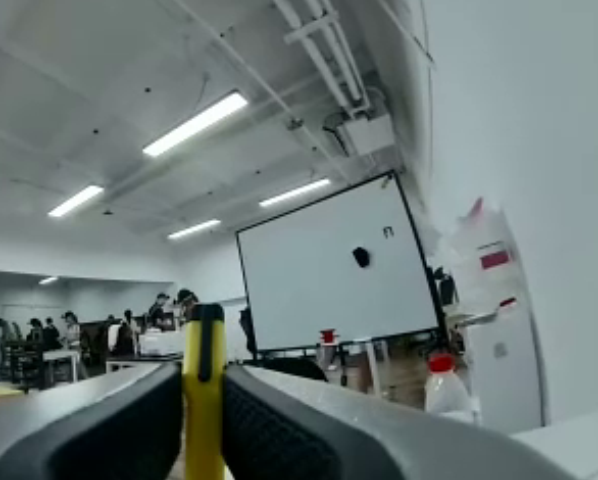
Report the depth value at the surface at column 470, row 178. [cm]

around 177.6 cm

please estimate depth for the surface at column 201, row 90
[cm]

around 306.7 cm

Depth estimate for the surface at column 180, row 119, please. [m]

around 3.397 m

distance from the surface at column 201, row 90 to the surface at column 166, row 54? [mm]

around 647 mm

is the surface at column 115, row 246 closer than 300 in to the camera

yes

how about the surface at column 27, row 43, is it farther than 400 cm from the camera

no

